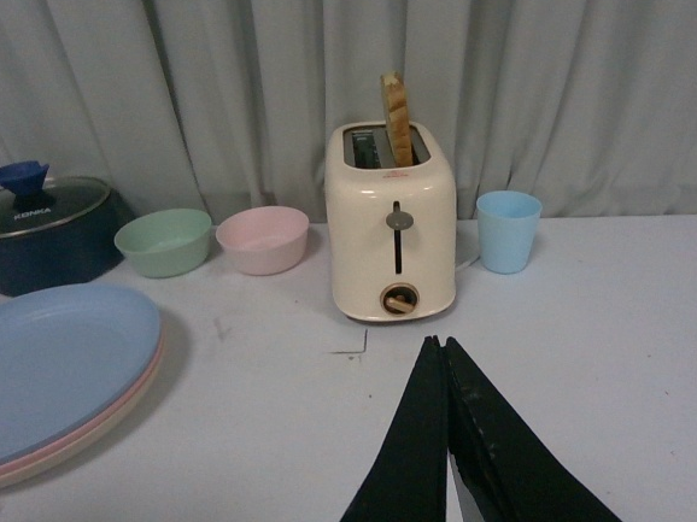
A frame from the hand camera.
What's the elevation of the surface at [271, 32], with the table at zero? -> 27.2 cm
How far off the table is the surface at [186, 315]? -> 0.0 cm
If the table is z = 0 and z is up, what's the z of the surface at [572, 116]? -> 16.0 cm
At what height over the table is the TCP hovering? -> 27.1 cm
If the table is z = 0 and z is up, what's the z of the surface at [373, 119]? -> 16.3 cm
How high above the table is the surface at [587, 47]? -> 24.5 cm
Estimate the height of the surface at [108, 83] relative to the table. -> 22.0 cm
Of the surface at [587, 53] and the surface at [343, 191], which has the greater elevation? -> the surface at [587, 53]
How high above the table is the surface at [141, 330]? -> 1.9 cm
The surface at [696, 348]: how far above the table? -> 0.0 cm
